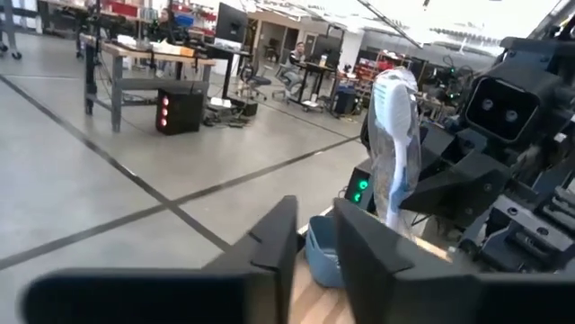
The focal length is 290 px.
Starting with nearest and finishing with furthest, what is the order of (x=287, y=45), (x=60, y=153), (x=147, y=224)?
1. (x=147, y=224)
2. (x=60, y=153)
3. (x=287, y=45)

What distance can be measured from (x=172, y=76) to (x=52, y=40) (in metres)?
3.906

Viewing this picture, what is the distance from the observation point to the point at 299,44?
577.5 cm

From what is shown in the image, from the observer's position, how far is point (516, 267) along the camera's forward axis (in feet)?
0.729

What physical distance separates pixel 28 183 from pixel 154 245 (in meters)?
1.086

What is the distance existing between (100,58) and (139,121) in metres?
0.793

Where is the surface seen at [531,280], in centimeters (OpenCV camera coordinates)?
(2.9, 1.4, 3.5)

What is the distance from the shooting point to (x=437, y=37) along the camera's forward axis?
4.957 meters

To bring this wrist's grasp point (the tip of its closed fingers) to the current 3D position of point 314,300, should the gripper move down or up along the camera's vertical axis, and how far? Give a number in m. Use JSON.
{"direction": "down", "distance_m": 0.230}

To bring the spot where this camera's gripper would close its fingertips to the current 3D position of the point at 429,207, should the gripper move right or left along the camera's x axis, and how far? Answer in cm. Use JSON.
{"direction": "right", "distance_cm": 9.3}

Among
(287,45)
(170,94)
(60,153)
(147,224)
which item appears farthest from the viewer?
(287,45)

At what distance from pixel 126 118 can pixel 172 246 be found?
242.0 cm

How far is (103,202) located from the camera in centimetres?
201.0

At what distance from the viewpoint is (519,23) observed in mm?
4460

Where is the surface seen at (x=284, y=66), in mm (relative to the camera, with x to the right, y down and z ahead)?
(-102, -1999, 5921)

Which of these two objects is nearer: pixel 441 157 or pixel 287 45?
pixel 441 157

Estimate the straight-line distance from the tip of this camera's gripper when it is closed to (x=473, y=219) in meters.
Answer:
0.172

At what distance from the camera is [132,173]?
2463mm

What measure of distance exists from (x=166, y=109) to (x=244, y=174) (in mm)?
1252

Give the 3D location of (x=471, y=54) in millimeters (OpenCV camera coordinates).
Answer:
(3063, -1849, 4845)

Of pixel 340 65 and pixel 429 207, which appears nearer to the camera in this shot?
pixel 429 207

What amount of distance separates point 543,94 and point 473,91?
4.3 cm

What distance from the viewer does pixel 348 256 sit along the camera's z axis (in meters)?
0.084

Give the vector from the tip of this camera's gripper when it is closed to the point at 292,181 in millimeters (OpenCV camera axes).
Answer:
(22, 159, 2964)

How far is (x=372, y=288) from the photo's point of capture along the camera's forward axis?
0.223 ft

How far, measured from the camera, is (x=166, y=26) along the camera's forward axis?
371.3 centimetres

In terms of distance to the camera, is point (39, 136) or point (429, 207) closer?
point (429, 207)
